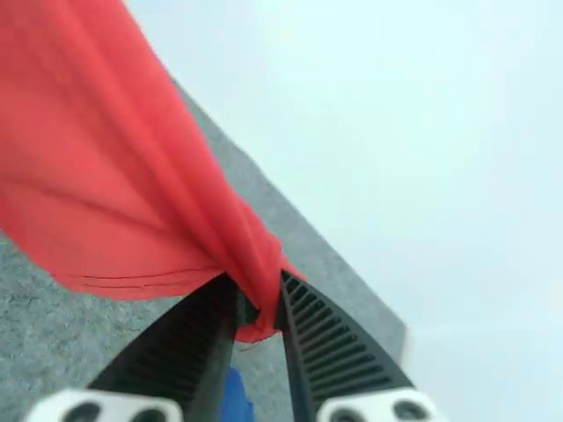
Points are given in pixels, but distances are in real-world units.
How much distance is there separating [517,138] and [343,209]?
0.221 m

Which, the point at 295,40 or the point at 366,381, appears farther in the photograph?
the point at 295,40

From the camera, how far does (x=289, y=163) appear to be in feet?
1.691

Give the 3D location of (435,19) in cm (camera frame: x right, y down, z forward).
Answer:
(13.0, -17.2, 35.8)

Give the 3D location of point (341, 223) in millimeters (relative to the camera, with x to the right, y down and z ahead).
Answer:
(73, 18, 563)

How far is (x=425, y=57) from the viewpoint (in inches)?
14.99

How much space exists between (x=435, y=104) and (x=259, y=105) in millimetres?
195

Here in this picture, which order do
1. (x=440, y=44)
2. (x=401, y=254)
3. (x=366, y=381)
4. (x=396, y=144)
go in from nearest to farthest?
(x=366, y=381) → (x=440, y=44) → (x=396, y=144) → (x=401, y=254)

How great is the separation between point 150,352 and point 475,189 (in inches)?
18.04

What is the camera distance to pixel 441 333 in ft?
2.098

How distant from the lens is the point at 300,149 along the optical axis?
1.621 ft

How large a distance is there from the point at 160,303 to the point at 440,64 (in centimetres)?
35.7

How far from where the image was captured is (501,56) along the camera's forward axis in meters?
0.372

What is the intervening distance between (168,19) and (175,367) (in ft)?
1.392

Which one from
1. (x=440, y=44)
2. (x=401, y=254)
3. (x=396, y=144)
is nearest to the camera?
(x=440, y=44)

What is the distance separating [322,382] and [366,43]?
1.197ft

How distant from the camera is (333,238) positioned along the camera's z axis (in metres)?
0.591

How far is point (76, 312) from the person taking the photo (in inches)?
13.27

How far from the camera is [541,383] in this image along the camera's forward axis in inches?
20.38

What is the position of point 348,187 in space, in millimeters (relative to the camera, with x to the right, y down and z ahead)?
(76, -31, 513)

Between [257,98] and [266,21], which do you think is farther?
[257,98]

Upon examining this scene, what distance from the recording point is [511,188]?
456 mm

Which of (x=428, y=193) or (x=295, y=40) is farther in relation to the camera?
(x=428, y=193)
